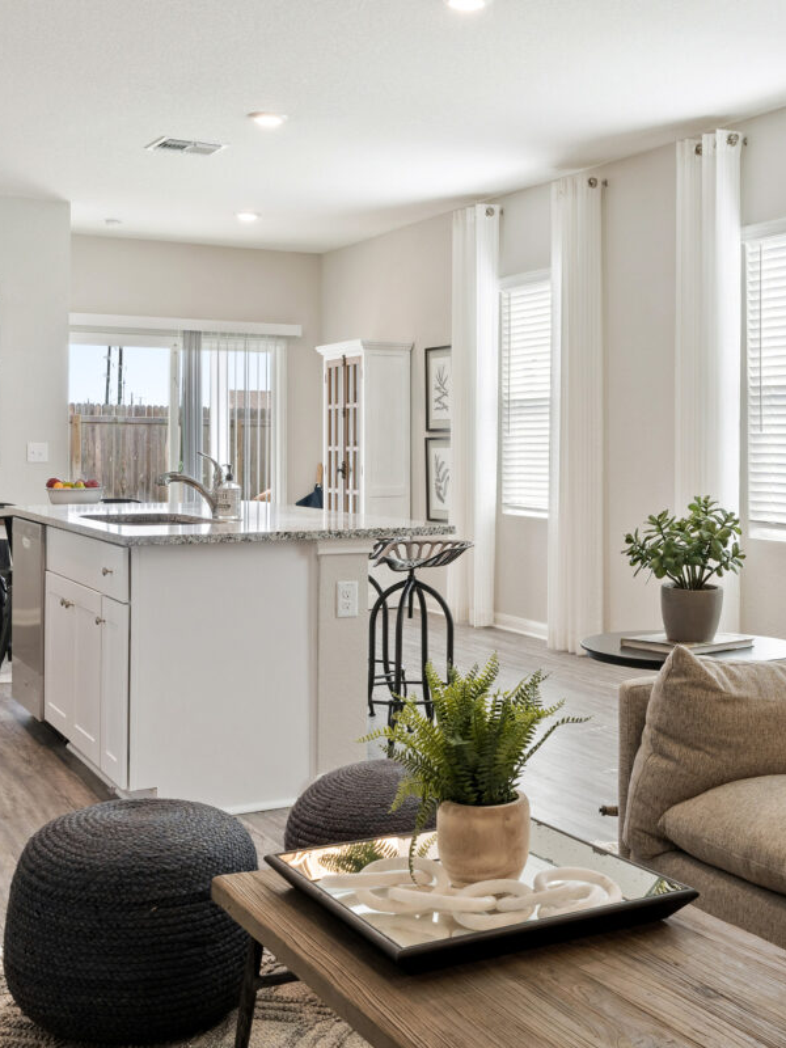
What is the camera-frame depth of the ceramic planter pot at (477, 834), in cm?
171.7
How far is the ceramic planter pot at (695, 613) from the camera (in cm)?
325.8
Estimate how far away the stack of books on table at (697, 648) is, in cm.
326.4
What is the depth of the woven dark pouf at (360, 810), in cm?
267.2
